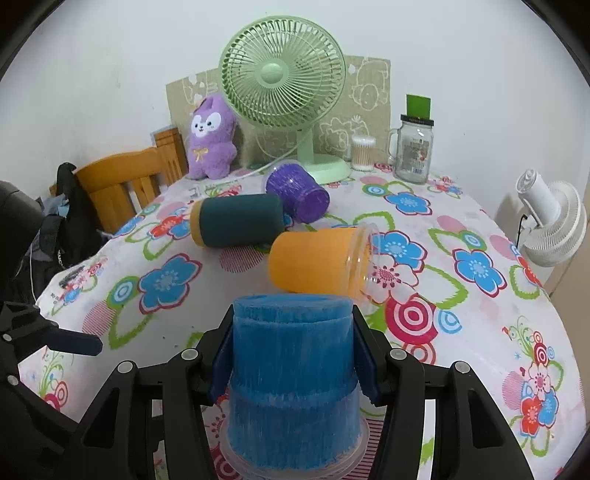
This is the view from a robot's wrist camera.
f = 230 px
far object the surface at x=278, y=432 vs the surface at x=340, y=213	The surface at x=340, y=213.
nearer of the surface at x=186, y=226 and the surface at x=447, y=188	The surface at x=186, y=226.
farther from lens, the surface at x=267, y=71 or the surface at x=369, y=147	The surface at x=369, y=147.
depth to the surface at x=457, y=97	37 cm.
